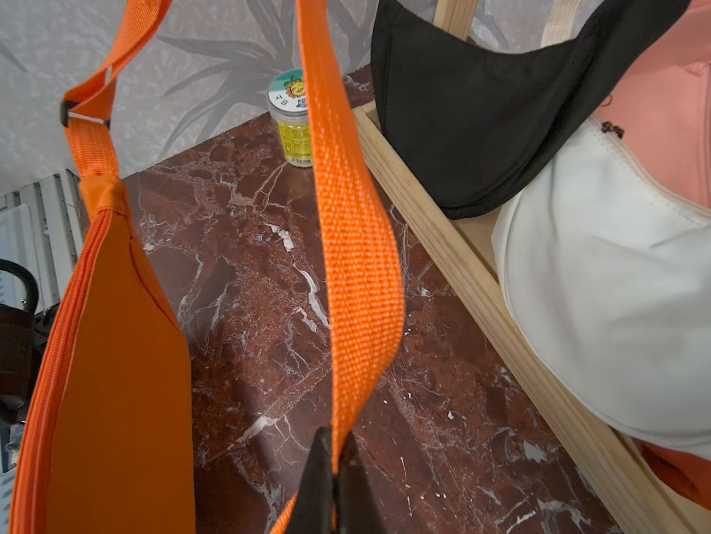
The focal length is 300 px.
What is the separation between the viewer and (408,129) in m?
0.378

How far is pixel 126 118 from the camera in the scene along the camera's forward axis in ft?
1.400

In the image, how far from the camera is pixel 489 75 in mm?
326

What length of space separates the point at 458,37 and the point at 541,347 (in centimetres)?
33.4

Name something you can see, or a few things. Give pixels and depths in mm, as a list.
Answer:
- jar [289, 119]: 367 mm

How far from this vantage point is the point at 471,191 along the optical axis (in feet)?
1.052

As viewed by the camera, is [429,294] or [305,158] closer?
[429,294]

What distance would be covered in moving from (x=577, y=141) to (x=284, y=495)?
15.45 inches

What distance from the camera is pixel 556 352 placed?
0.254 meters

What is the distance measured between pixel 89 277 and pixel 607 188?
1.192 ft

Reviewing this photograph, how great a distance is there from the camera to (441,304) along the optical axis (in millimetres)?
355

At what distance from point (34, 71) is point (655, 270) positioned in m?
0.649

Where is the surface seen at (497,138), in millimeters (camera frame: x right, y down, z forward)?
(132, -113, 296)

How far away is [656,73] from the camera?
11.24 inches

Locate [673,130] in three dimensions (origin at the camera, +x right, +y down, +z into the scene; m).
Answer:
(0.276, -0.111, 0.287)

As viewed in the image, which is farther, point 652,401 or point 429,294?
point 429,294

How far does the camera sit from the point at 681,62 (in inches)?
10.90

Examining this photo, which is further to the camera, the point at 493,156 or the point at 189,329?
the point at 189,329
